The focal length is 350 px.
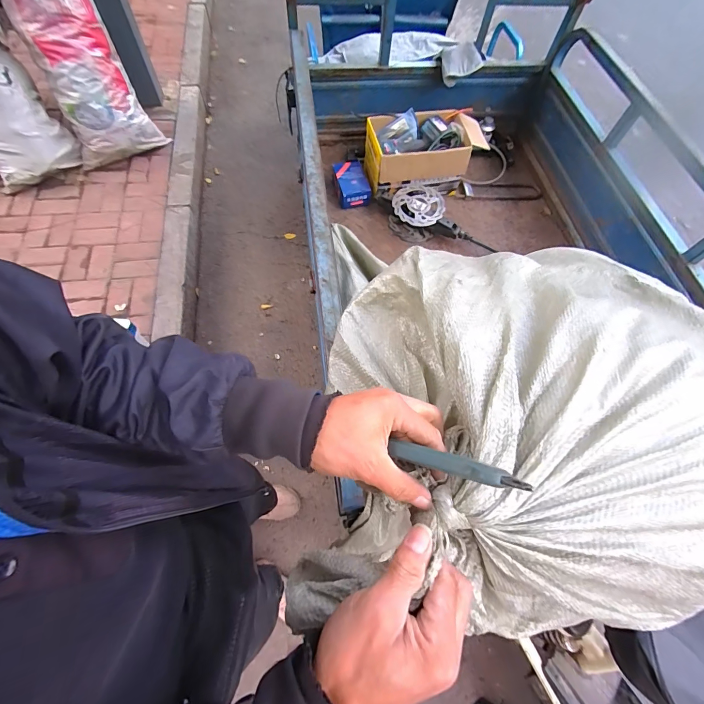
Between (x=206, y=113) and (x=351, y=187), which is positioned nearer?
(x=351, y=187)

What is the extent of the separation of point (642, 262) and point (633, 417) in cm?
92.1

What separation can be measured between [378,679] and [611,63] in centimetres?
146.0

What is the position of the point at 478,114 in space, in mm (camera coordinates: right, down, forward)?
(478, -902, 1330)

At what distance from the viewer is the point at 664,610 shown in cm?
32.6

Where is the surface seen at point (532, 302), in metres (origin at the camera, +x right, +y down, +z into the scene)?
(0.228, -0.062, 0.443)

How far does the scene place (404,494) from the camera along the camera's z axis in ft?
0.910

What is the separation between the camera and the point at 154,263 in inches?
59.79

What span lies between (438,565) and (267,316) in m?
1.512

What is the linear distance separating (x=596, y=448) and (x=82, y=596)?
0.396m

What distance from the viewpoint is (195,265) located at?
1.625 meters

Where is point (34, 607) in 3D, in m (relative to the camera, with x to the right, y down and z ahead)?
(-0.176, 0.142, 0.195)

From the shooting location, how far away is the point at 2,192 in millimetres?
1562

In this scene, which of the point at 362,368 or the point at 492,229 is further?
the point at 492,229

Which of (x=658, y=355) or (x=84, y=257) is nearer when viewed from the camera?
(x=658, y=355)

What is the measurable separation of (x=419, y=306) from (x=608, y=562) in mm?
298

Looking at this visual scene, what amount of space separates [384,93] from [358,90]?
0.101 m

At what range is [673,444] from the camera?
30.4 cm

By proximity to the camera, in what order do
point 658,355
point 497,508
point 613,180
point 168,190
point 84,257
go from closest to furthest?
point 497,508, point 658,355, point 613,180, point 84,257, point 168,190

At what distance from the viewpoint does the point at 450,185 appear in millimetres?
1267

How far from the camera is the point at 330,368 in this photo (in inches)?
17.49

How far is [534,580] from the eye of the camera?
0.283 meters

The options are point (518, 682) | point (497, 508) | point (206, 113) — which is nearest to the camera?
point (497, 508)
